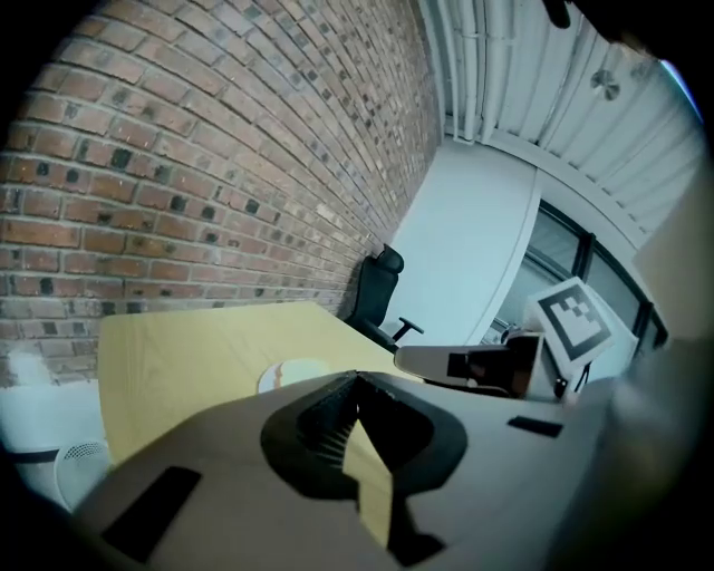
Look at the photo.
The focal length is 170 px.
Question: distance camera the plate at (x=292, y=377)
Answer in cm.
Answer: Around 26.7 cm.

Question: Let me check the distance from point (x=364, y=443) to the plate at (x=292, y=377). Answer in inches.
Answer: Just about 6.3 in.

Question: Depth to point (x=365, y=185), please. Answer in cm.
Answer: Estimated at 86.0 cm.

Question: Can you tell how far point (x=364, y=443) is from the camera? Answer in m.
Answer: It's about 0.204 m away.

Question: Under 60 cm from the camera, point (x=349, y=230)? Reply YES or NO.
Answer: NO.

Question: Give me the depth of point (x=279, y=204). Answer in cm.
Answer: It's roughly 53.1 cm from the lens.

